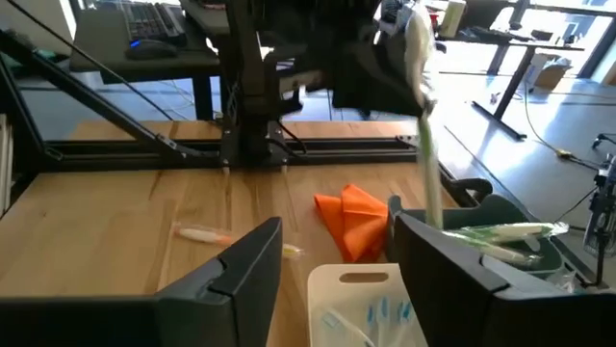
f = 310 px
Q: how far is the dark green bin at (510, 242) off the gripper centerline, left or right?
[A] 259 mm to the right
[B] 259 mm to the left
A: [A]
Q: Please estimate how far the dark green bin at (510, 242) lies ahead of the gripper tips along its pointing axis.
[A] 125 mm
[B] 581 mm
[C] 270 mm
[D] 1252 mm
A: [C]
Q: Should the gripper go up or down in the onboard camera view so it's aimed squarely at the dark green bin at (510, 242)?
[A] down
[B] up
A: [A]
